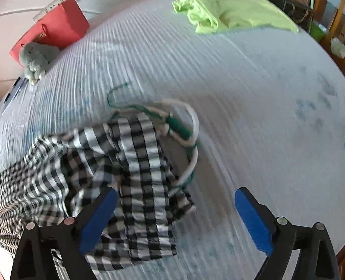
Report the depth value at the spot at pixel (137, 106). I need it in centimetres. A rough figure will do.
about 19cm
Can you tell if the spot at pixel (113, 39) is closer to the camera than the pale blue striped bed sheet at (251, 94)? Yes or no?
no
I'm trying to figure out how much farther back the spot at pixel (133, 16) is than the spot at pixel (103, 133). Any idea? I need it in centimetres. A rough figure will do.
about 17cm
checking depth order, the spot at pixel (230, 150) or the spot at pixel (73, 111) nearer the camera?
the spot at pixel (230, 150)
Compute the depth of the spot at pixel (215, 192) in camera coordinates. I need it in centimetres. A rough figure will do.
about 14cm
